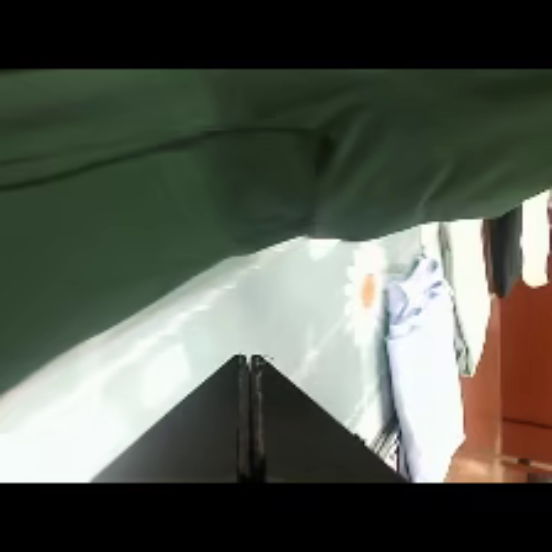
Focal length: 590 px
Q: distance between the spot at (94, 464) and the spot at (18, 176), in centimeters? about 15.8 cm
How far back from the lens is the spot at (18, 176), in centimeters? about 27.0 cm
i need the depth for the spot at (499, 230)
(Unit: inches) about 43.8 in
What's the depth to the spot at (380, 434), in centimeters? about 69.9 cm
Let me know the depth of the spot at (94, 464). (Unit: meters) about 0.323 m
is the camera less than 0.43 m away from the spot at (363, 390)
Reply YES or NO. NO
